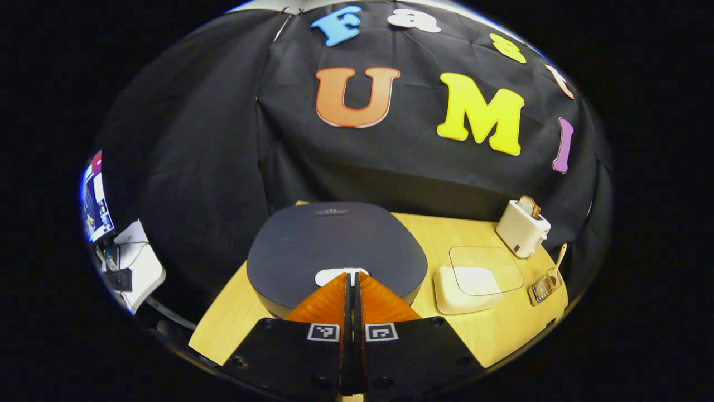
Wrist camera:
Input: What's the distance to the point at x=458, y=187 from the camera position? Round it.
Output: 57 centimetres
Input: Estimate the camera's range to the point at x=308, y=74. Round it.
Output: 51 centimetres
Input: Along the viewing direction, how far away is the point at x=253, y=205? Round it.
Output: 73 centimetres
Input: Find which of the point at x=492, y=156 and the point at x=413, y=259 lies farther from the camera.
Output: the point at x=492, y=156
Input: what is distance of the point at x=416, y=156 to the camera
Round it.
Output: 56 centimetres
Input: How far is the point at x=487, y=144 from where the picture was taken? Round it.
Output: 45 centimetres
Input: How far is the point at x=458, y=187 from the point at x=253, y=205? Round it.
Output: 87 centimetres
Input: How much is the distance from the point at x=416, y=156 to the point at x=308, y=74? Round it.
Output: 57 centimetres
